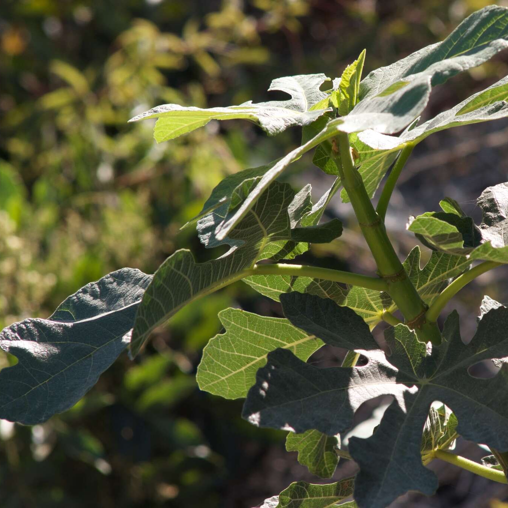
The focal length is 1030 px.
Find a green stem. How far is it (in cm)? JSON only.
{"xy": [383, 248], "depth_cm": 67.4}
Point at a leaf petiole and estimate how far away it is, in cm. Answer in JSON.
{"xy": [317, 274], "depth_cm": 67.2}
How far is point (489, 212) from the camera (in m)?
0.68
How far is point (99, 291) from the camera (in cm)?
65.9
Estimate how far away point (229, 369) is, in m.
0.70
